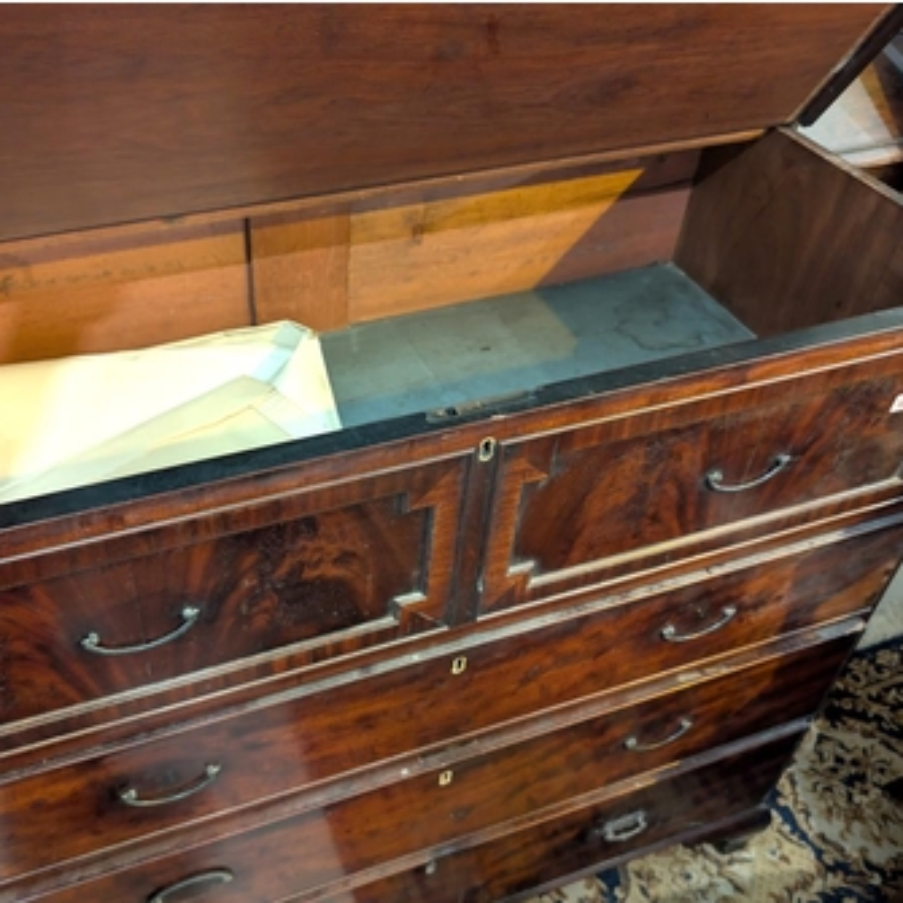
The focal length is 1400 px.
What distance is there between the folded paper near (x=76, y=424) and the brass drawer handle near (x=144, y=645)?
a: 32 cm
b: 50 cm
=> a
What is the longest measurement of the brass drawer handle near (x=144, y=645)?
a: 5 cm
b: 10 cm
=> b
How far does the folded paper near (x=76, y=424) lie from the point of view of this shot?
a: 137 cm
b: 278 cm
=> a
What depth does the camera see the long drawer near (x=376, y=726) at?
a: 285 cm
b: 132 cm
c: 61 cm
d: 28 cm
=> b
